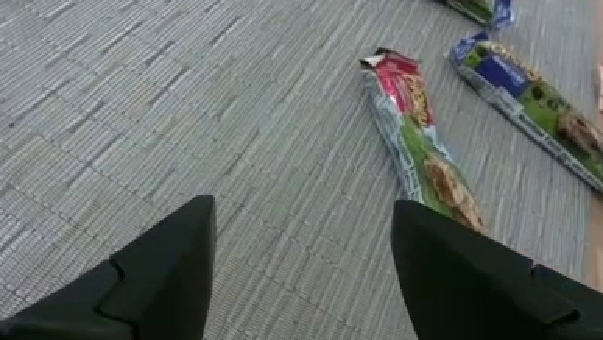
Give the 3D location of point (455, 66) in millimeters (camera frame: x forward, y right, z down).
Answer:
(330, 99, -68)

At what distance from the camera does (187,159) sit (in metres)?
0.237

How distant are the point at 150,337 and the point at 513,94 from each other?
301 millimetres

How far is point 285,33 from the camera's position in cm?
30.7

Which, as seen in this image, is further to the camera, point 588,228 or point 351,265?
point 588,228

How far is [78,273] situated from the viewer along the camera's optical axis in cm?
19.5

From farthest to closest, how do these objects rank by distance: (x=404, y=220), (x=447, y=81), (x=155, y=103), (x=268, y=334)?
1. (x=447, y=81)
2. (x=155, y=103)
3. (x=268, y=334)
4. (x=404, y=220)

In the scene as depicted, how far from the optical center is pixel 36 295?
7.33 inches

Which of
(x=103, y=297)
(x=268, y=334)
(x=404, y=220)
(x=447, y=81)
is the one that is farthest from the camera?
(x=447, y=81)

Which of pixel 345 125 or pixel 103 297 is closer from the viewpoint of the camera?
pixel 103 297

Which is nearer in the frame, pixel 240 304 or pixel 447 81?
pixel 240 304

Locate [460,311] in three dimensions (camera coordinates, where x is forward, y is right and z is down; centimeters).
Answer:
(8.2, 2.5, 2.2)

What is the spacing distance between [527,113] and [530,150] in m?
0.023

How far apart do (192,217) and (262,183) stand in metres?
0.152

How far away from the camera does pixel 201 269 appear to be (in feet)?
0.289

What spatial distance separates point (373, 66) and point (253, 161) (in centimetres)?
8.6

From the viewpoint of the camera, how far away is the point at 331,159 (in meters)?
0.264

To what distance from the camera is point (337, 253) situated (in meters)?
0.236

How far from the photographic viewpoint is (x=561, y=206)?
0.980 ft

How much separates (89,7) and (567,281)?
0.272m

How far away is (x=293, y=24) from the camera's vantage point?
0.314m

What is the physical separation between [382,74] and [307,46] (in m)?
0.057

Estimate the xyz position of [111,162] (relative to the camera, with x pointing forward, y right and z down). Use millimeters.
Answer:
(224, -86, -3)
